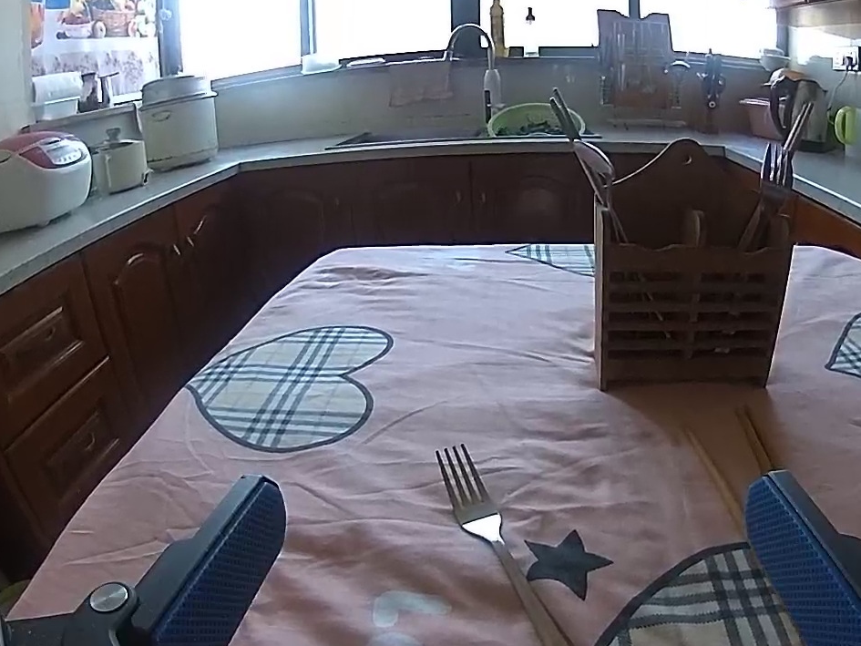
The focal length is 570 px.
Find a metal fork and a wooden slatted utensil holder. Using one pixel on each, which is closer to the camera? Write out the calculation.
Metal fork: pixel (507, 559), depth ≈ 27.8 cm
Wooden slatted utensil holder: pixel (690, 313), depth ≈ 40.9 cm
Compare the depths: 27.8 < 40.9
Answer: metal fork
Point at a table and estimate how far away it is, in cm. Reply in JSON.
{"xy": [416, 350], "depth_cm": 50.1}
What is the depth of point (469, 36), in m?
1.908
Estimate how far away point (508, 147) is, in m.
1.493
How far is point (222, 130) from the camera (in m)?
2.007
